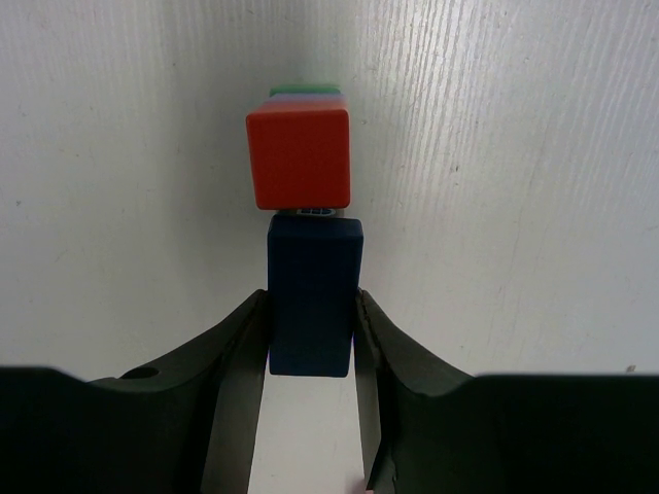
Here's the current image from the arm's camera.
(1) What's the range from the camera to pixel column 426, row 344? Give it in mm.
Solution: 260 mm
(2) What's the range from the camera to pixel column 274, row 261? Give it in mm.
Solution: 133 mm
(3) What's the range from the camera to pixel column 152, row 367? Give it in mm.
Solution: 76 mm
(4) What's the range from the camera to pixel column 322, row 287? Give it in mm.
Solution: 139 mm
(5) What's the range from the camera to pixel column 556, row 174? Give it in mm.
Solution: 208 mm
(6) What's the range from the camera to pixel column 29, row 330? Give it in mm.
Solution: 267 mm
